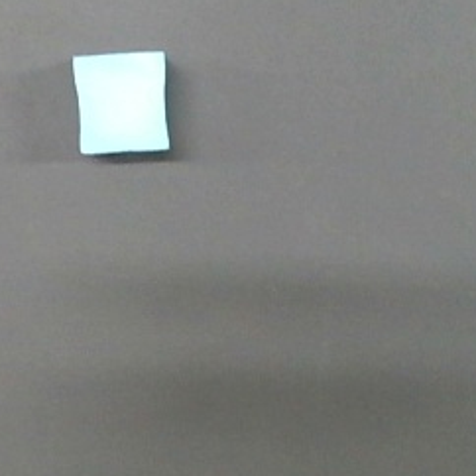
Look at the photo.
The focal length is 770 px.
Question: how wide would u say the light blue block is
Measure in centimetres.
Answer: 5

Question: Camera-to-light blue block range in centimetres?
Answer: 48

